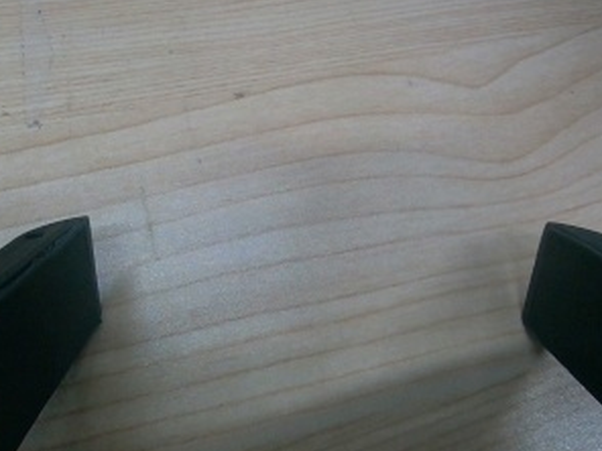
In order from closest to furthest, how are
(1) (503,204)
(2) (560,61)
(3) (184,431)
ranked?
1. (3) (184,431)
2. (1) (503,204)
3. (2) (560,61)

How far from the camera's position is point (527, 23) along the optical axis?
0.461 feet

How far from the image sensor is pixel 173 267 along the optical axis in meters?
0.101

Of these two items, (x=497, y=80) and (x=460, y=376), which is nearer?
(x=460, y=376)

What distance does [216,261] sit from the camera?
103 mm

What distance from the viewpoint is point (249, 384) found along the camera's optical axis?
9.2 centimetres

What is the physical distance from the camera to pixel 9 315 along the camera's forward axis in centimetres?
5.9

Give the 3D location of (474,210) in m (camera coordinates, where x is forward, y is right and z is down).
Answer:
(0.113, 0.043, -0.004)

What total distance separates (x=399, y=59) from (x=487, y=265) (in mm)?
65

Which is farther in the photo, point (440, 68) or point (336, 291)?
point (440, 68)

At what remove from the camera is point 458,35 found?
0.137m

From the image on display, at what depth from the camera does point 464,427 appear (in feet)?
0.303

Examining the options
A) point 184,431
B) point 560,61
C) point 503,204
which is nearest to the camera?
point 184,431

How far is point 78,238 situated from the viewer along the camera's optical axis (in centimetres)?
7.6

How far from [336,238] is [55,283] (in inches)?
2.43

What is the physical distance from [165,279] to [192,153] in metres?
0.034

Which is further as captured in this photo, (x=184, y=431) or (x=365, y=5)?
(x=365, y=5)

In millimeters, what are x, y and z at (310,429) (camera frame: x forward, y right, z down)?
(90, 2, 42)

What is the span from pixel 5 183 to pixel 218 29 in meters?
0.074

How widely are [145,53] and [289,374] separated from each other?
0.098 metres

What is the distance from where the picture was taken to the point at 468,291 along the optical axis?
0.104m

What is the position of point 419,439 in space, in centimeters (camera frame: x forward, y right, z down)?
(9.1, 2.4, 4.3)

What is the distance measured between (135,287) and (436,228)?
0.073 m
